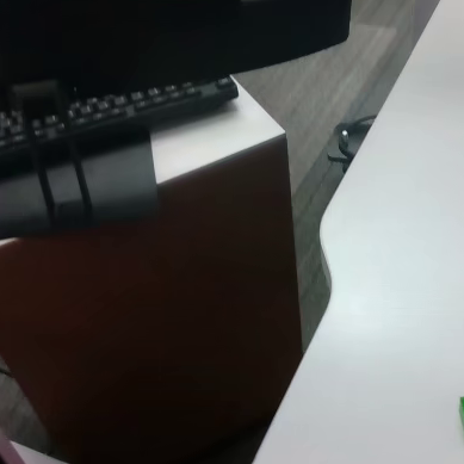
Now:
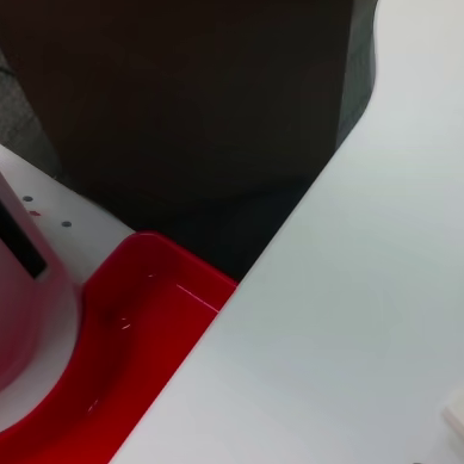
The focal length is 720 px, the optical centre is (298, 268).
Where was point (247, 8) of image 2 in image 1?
[208, 266]
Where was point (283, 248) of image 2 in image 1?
[290, 414]
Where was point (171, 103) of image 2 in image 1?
[150, 360]
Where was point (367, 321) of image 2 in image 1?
[370, 457]
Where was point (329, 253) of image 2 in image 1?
[327, 410]
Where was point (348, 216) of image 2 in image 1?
[336, 379]
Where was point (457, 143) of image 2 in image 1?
[406, 311]
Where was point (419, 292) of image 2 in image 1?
[406, 426]
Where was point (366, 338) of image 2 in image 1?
out of view
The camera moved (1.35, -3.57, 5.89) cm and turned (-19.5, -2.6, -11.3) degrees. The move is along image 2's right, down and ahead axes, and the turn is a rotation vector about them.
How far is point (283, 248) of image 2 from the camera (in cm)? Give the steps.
Match in image 1: (290, 414)
Lens distortion: small
With the camera's turn undone = (290, 414) rotated by (19.5, 2.6, 11.3) degrees = (319, 167)
Shift in y = 167 - 248 = -81 px
Pixels from centre = 167 - 268 = -101 px
Depth = (focal length · move down - pixels from centre · move ahead) / shift = (720 · (-3.57) - (-101) · 5.89) / (-81) = (-2570.4 - (-594.89)) / (-81) = -1975.51 / (-81) = 24.4 cm
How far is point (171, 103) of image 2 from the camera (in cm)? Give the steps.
Match in image 1: (150, 360)
Lens distortion: small
With the camera's turn undone = (150, 360) rotated by (19.5, 2.6, 11.3) degrees = (190, 86)
Shift in x = 190 - 171 = 19 px
Pixels from centre = 190 - 298 = -108 px
Depth = (focal length · move right - pixels from centre · move ahead) / shift = (720 · 1.35 - (-108) · 5.89) / 19 = (972 - (-636.12)) / 19 = 1608.12 / 19 = 84.6 cm
